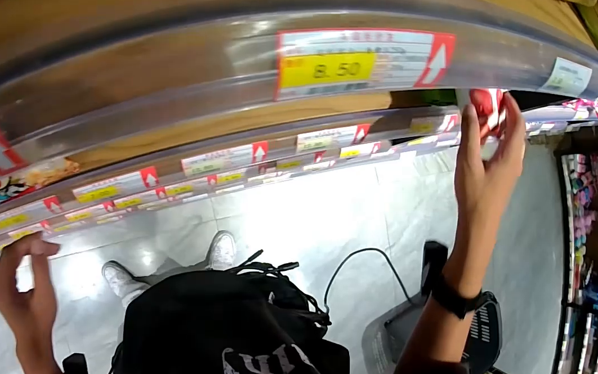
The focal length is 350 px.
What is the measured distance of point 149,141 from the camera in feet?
1.070

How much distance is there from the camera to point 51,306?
0.273 meters

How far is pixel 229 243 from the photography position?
1.406 metres

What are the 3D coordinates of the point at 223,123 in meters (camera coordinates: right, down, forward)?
(-0.076, -0.068, 0.355)

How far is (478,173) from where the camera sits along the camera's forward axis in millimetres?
329

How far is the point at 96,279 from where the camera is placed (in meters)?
1.255

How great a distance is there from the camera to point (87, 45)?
9.3 centimetres

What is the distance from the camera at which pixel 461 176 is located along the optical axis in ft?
1.115

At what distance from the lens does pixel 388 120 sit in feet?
1.403

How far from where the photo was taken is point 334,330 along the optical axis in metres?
1.547

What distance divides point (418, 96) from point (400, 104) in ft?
0.098

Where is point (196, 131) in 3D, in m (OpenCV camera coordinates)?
(-0.103, -0.059, 0.345)

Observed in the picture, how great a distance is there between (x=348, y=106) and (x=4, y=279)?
425 millimetres

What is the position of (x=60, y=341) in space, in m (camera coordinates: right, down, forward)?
(-1.080, 0.694, 1.194)

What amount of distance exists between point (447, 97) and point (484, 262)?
0.196 m

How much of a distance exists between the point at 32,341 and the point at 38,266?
88 millimetres
